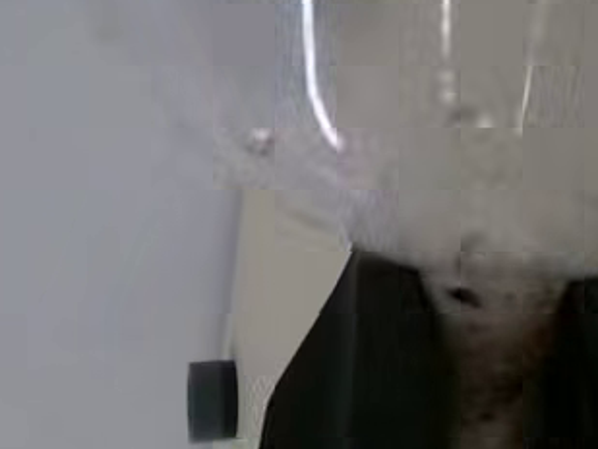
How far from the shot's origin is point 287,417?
0.063 meters

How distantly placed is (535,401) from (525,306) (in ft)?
0.035

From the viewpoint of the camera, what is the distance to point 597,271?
68 millimetres

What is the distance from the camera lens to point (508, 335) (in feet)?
0.220

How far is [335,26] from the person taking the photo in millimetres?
76

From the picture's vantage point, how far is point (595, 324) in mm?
63

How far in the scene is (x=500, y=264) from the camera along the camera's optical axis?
67 mm

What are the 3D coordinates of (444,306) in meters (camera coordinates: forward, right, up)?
(0.067, 0.013, -0.007)

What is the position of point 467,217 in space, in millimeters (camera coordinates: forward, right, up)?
(69, 15, 1)

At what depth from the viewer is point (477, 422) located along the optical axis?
71mm

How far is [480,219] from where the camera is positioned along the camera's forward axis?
0.226 ft

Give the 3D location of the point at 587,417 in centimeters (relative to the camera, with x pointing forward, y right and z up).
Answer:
(6.0, 2.3, -1.5)

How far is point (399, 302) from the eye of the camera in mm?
66
